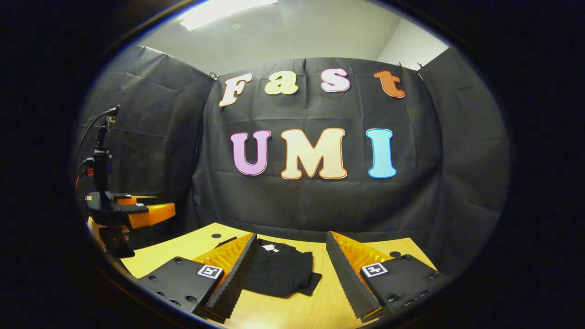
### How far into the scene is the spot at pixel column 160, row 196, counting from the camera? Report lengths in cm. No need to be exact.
70 cm

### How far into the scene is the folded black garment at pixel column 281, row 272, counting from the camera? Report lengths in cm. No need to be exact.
38 cm

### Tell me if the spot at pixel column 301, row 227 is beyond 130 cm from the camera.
no

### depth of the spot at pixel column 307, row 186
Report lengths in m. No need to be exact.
0.79 m

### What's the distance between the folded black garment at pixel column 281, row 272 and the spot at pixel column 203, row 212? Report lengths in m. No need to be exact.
0.86 m

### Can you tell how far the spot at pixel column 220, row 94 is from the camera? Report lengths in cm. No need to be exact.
89 cm

